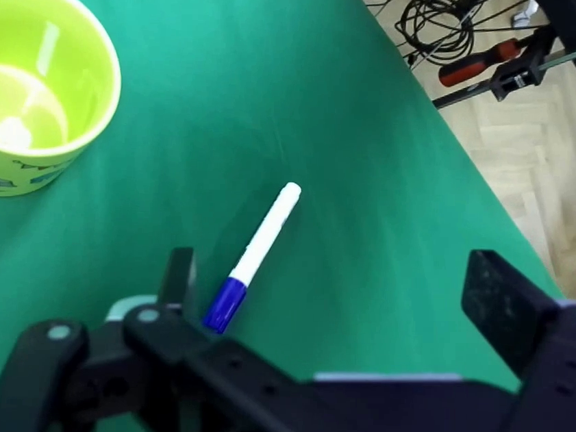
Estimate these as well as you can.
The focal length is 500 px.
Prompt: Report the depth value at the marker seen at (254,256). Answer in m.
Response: 0.355 m

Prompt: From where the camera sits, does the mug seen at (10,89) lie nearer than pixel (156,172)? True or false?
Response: True

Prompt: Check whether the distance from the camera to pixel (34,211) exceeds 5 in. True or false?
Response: True

